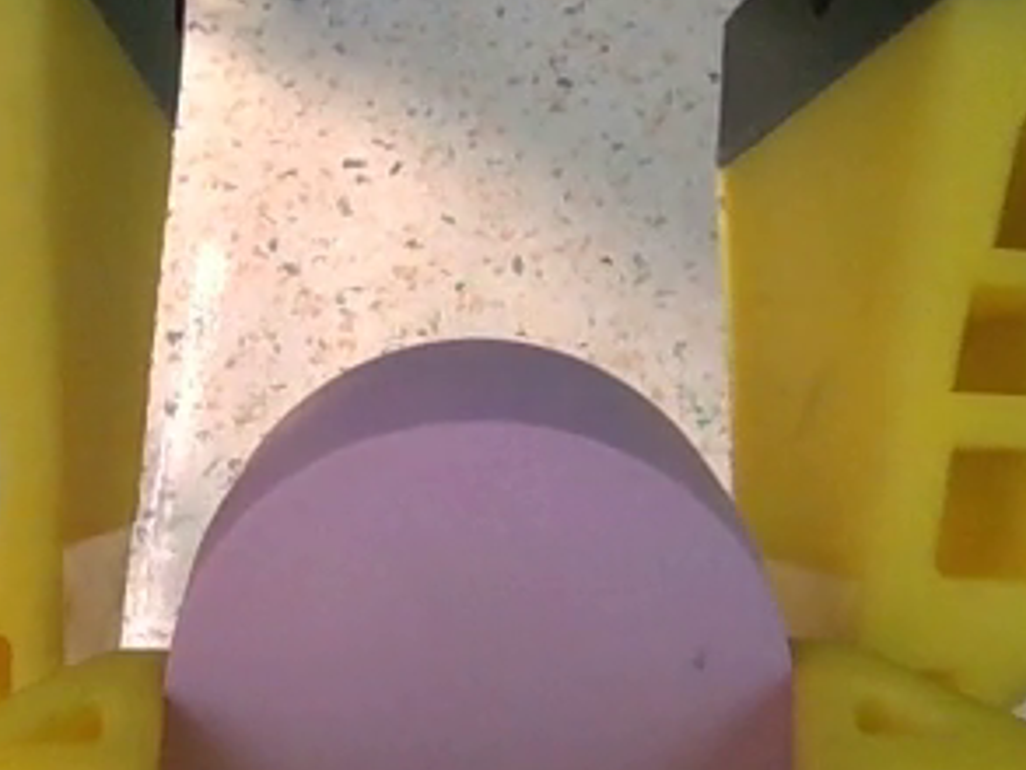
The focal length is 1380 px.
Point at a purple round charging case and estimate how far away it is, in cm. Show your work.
Position in the image: (474, 736)
Opposite edges: (166, 694), (789, 694)
Apparent size = 789 - 166 = 623 px
Physical size ≈ 3.8 cm
Distance from the camera = focal length · physical size / apparent size = 1380 · 3.8 / 623 = 8.4 cm
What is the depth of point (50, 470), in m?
0.091
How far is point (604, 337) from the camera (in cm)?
30.3
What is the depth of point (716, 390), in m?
0.296
